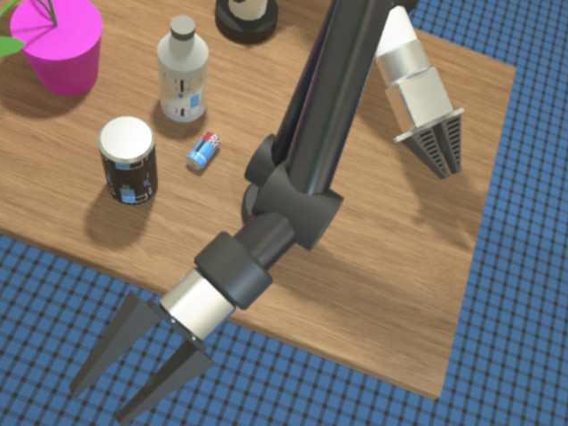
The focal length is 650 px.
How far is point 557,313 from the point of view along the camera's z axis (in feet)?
6.00

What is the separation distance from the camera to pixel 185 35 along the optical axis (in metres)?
0.81

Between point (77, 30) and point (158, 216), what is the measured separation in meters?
0.27

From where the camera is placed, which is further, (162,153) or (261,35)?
(261,35)

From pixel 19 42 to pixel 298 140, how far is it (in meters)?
0.31

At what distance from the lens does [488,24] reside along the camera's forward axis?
7.496 ft

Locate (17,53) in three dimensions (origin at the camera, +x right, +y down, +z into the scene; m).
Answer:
(-0.387, -0.231, 0.957)

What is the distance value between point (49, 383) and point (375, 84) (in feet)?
3.55

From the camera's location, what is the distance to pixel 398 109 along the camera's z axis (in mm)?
836

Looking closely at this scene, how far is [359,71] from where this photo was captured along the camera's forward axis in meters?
0.60

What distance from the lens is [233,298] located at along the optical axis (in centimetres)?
61.7

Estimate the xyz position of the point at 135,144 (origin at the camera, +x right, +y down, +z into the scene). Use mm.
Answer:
(-177, -82, 780)

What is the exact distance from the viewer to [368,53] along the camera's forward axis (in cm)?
60.0

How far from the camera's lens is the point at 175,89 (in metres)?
0.88

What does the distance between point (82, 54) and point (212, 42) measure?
0.23m

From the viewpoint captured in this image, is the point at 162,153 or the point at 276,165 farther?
the point at 162,153

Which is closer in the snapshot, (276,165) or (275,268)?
(276,165)
